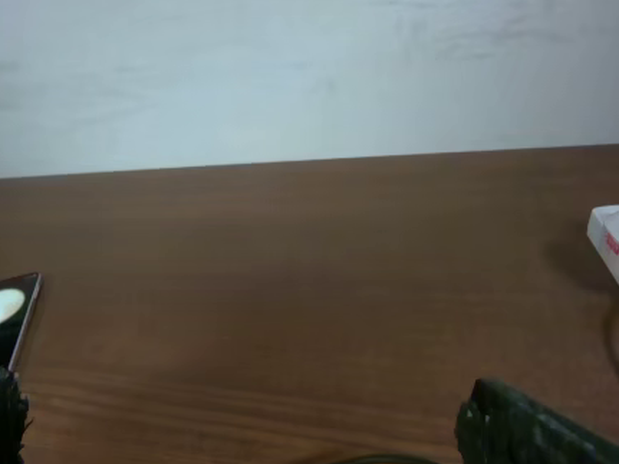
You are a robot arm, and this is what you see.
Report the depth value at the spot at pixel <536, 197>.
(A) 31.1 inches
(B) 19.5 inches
(B) 19.5 inches
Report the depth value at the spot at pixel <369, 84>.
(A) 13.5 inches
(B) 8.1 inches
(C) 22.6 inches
(C) 22.6 inches
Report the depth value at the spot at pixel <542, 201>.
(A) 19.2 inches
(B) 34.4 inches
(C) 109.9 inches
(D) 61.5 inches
(A) 19.2 inches
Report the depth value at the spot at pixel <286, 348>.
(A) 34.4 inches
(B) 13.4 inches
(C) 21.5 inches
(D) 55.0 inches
(B) 13.4 inches
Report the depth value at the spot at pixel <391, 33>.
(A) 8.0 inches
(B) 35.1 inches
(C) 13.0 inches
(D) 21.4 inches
(D) 21.4 inches
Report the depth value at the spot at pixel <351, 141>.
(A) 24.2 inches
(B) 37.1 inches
(A) 24.2 inches
